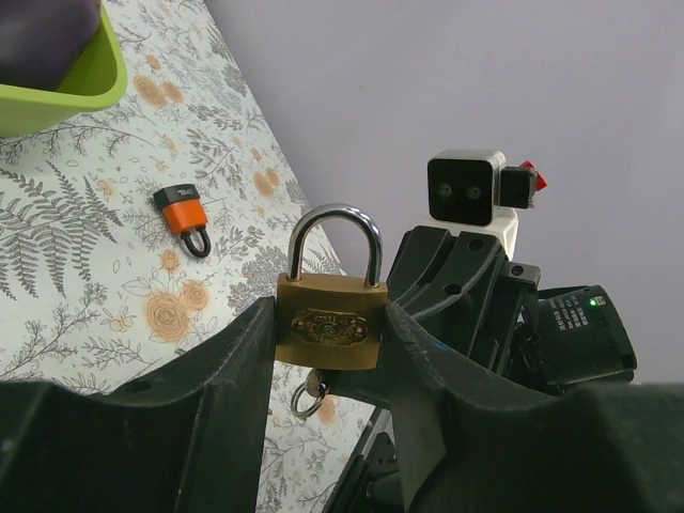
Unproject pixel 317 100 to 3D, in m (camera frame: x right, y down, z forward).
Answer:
(-0.026, -0.259, 0.681)

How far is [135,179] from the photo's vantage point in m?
0.385

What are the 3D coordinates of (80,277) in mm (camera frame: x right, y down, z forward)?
(-182, 12, 299)

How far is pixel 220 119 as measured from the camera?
56.2 cm

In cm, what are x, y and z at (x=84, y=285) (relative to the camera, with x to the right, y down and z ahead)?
(-17.9, 1.8, 29.9)

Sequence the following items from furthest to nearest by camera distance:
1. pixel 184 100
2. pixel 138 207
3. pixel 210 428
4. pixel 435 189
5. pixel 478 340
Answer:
1. pixel 184 100
2. pixel 138 207
3. pixel 435 189
4. pixel 478 340
5. pixel 210 428

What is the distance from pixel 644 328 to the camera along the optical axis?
58.5 centimetres

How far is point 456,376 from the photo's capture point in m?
0.082

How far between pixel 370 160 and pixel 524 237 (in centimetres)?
26.2

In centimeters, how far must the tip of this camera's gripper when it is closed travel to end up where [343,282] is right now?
1.4

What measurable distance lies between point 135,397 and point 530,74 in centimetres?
65.3

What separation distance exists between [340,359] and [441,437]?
7.5 centimetres

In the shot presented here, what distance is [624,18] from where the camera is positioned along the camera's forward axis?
1.718 feet

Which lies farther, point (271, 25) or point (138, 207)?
point (271, 25)

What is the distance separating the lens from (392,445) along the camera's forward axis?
0.555 m

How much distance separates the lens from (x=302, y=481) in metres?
0.400

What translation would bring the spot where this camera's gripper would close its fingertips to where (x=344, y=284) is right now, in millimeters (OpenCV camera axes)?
(5, -10, -10)

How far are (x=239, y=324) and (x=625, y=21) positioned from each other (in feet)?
2.135

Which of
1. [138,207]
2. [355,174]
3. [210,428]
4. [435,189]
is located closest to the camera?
[210,428]

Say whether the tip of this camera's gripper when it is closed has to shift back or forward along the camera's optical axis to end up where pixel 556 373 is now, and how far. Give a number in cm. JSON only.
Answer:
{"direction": "forward", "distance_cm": 10.8}

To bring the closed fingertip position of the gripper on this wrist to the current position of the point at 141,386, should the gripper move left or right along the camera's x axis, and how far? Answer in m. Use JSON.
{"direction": "left", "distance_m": 0.033}

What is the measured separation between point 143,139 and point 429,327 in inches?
13.96

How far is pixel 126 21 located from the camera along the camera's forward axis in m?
0.477

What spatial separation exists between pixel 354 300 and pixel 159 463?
8.7 centimetres

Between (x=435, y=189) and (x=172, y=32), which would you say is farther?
(x=172, y=32)

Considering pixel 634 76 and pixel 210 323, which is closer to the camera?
pixel 210 323

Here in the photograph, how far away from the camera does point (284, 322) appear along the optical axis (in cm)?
14.1
